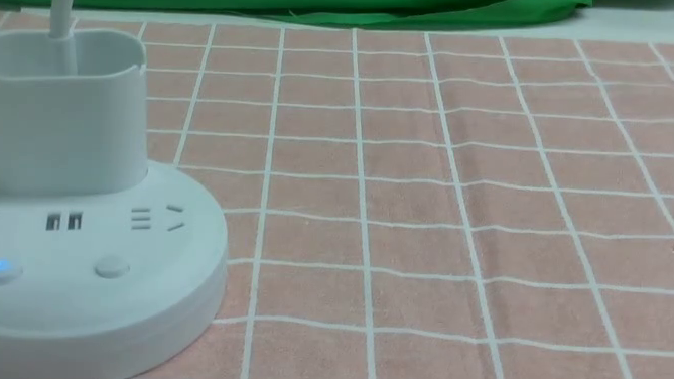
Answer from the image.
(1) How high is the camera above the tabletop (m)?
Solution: 0.242m
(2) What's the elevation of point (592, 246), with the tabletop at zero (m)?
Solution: 0.000m
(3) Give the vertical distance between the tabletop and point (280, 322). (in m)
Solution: 0.000m
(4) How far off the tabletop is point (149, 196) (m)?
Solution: 0.029m
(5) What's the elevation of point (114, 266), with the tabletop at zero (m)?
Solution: 0.031m
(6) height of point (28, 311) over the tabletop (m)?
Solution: 0.027m
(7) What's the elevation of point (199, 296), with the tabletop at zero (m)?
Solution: 0.018m
